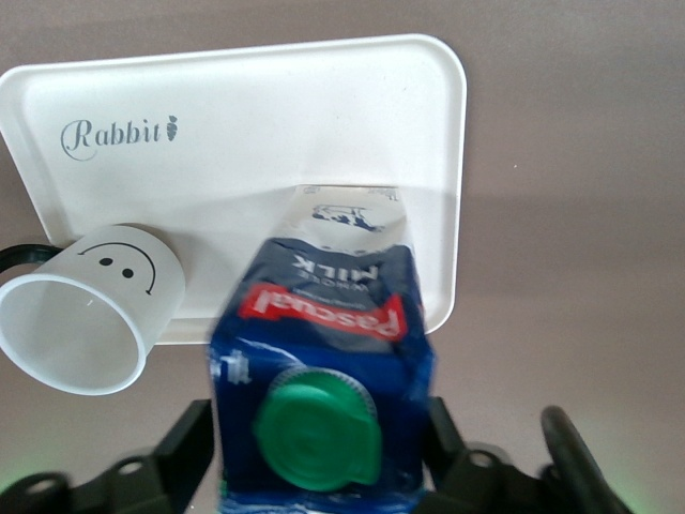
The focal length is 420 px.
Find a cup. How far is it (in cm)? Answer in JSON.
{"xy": [84, 318], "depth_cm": 29.7}
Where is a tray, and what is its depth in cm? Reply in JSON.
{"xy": [186, 147], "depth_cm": 28.4}
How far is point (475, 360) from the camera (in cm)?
36.3
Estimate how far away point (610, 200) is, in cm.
29.2
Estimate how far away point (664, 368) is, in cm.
35.9
